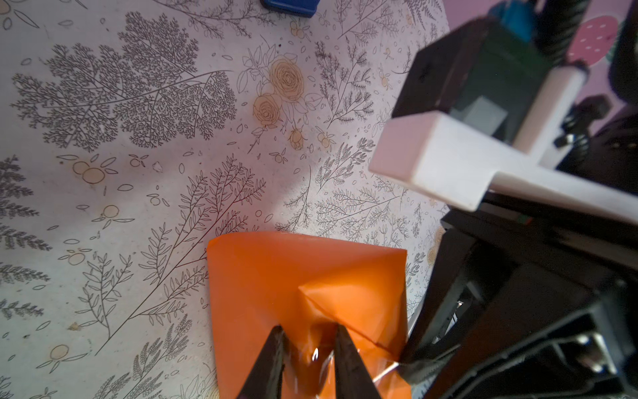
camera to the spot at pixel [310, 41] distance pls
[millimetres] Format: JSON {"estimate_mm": 245}
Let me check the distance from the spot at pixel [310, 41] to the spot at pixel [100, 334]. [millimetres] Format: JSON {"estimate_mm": 307}
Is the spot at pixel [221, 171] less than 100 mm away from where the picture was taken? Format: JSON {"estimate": false}
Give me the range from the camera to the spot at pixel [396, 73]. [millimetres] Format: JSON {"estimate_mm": 328}
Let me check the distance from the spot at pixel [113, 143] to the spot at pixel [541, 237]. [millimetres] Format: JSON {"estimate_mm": 250}
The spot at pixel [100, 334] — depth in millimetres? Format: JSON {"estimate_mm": 155}
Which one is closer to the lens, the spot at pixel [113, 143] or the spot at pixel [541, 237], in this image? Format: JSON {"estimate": "spot at pixel [541, 237]"}
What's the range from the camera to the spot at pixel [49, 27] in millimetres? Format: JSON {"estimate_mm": 139}
